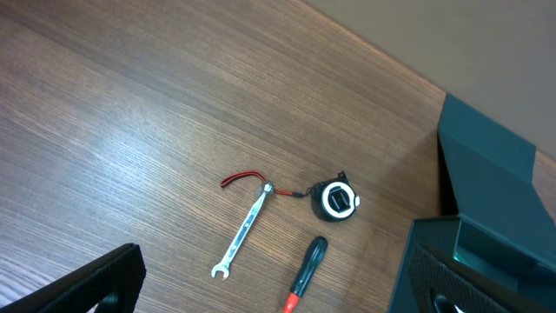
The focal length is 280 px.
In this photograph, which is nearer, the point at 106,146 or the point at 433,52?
the point at 106,146

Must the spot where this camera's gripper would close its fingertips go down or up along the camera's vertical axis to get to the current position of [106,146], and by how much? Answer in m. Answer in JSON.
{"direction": "up", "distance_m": 0.047}

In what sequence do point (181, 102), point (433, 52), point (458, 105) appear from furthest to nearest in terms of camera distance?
point (458, 105)
point (433, 52)
point (181, 102)

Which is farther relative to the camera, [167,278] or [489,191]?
[489,191]

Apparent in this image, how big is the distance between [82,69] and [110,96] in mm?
51

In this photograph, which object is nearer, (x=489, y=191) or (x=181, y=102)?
(x=181, y=102)

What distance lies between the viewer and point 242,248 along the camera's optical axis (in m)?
0.345

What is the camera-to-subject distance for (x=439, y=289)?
0.079 m

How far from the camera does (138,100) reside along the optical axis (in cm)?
36.1

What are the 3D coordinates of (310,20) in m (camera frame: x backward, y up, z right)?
(-0.464, 0.226, 0.053)

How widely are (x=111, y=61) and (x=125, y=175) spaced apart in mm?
154

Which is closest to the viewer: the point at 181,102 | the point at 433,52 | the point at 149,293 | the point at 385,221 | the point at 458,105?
the point at 149,293

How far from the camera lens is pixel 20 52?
341mm

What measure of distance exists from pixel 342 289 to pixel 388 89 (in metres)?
0.319

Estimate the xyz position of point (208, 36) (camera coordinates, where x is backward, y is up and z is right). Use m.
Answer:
(-0.410, 0.176, -0.101)

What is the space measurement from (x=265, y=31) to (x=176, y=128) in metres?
0.206

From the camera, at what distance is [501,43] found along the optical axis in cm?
39.4

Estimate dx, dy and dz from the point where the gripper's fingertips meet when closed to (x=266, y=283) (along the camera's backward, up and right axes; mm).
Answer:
(-246, -119, -14)

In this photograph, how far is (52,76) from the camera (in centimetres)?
34.3

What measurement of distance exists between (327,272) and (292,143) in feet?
0.583

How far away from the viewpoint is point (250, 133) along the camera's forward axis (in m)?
0.387

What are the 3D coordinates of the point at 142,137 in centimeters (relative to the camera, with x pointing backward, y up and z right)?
(-35.0, 2.4, -16.9)

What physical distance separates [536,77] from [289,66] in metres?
0.366

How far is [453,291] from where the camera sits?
7.2 cm

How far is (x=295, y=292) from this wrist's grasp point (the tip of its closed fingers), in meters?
0.272

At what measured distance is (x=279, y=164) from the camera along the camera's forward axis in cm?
38.5

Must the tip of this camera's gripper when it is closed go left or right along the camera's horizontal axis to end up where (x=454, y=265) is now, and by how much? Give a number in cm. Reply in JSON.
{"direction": "right", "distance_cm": 4.8}
